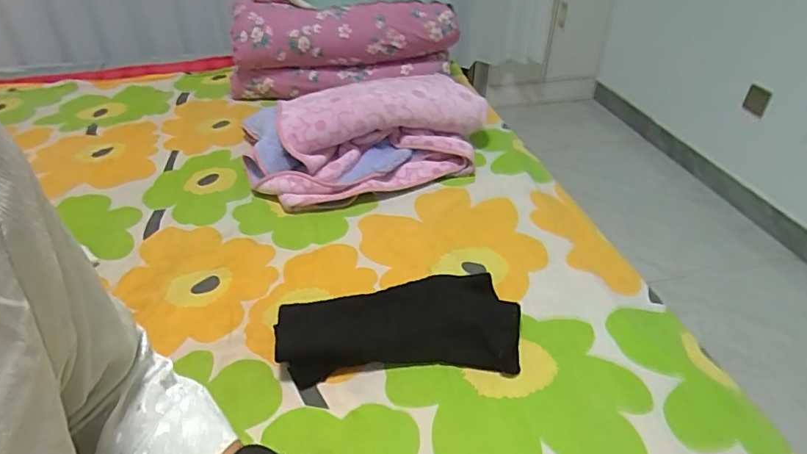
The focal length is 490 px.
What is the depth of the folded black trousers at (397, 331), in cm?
74.1
